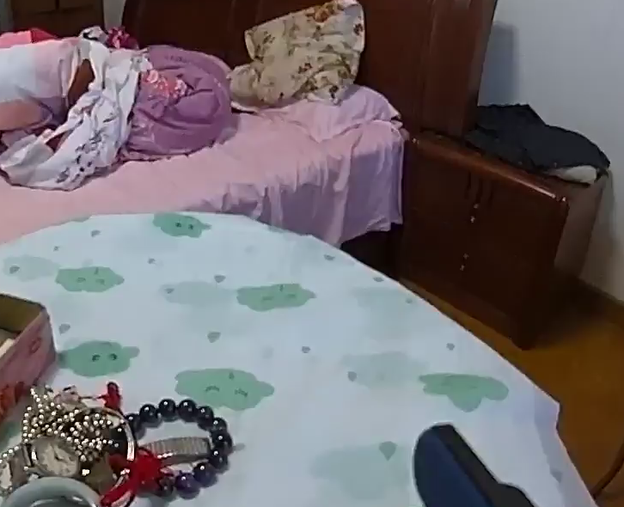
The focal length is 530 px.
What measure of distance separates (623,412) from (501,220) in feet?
2.094

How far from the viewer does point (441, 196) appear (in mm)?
1487

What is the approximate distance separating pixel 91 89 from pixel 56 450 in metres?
1.123

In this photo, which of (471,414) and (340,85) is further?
(340,85)

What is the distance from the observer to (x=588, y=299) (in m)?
1.604

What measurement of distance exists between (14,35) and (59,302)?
1012mm

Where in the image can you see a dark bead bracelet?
(196,436)

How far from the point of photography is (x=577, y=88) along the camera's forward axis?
143.8cm

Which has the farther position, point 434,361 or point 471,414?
point 434,361

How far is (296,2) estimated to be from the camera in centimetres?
180.6

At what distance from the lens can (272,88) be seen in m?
1.595

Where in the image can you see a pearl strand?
(58, 424)

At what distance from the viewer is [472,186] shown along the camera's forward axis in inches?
55.38

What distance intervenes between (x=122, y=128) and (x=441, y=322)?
39.10 inches

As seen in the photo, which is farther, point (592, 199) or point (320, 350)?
point (592, 199)

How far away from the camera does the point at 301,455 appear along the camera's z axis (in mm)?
326

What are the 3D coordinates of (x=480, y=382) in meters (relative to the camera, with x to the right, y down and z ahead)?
(0.132, 0.095, 0.380)

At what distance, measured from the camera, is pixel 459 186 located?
4.711 ft

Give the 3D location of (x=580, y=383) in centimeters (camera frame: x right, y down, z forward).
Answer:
(78.0, 34.4, 132.2)
